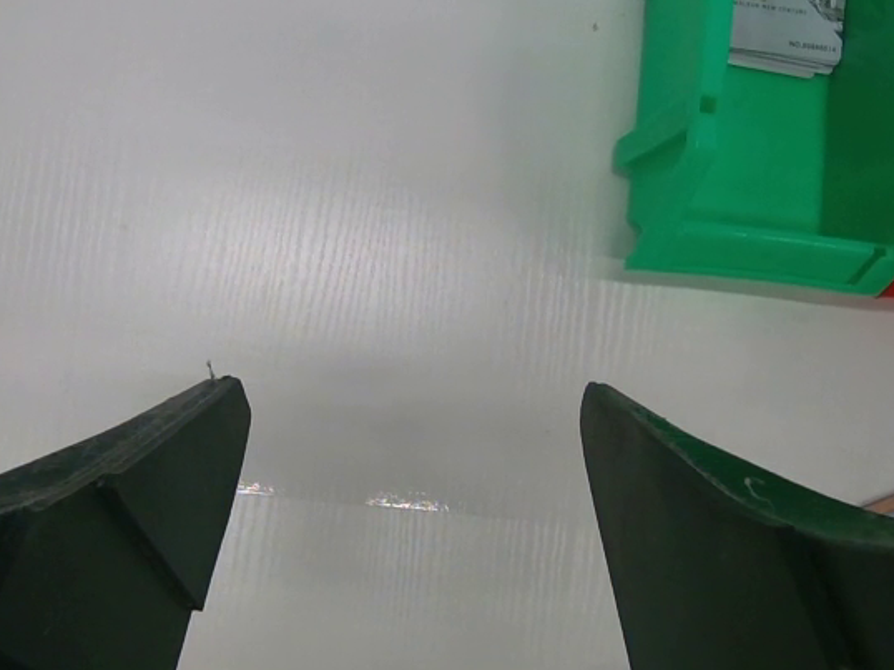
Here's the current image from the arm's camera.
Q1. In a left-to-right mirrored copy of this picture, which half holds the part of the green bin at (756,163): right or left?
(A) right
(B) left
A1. B

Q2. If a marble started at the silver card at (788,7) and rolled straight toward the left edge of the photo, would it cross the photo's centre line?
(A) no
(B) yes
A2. B

